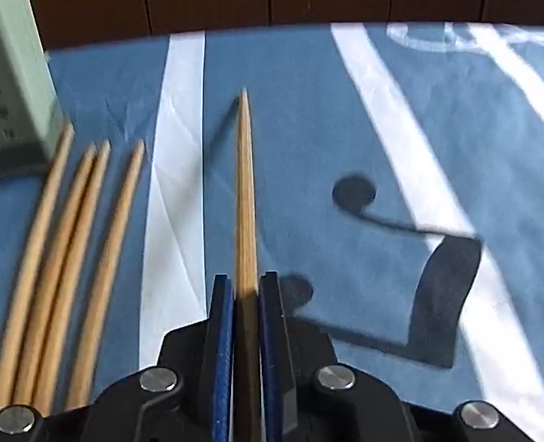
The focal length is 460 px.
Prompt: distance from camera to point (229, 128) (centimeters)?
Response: About 27 centimeters.

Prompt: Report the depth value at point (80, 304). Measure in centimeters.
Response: It's 19 centimeters away.

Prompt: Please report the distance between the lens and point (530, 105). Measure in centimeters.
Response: About 29 centimeters.

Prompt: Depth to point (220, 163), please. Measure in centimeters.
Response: Estimated at 25 centimeters.

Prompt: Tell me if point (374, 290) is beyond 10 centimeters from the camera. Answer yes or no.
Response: yes

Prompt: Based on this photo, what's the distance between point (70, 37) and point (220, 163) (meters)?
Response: Approximately 1.30 meters.

